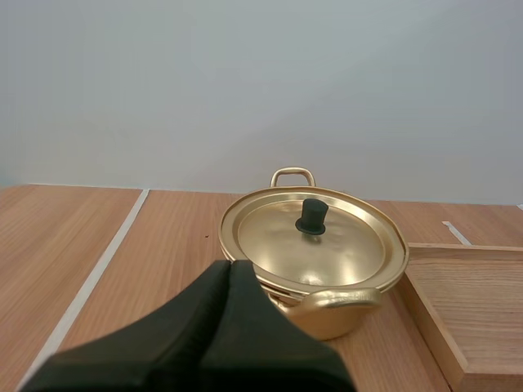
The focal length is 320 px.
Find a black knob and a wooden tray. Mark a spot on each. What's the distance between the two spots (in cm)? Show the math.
Black knob: at (315, 208), depth: about 27.6 cm
Wooden tray: at (462, 291), depth: about 32.6 cm
Gap in the image plane: about 18.3 cm
Depth gap = 32.6 - 27.6 = 5.0 cm
Distance = sqrt(gap in the image plane^2 + depth gap^2) = sqrt(18.3^2 + 5.0^2) = 19.0 cm
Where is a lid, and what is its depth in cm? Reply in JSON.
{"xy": [311, 238], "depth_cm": 27.4}
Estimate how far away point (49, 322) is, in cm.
26.7
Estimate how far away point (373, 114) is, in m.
0.446
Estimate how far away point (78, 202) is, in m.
0.440
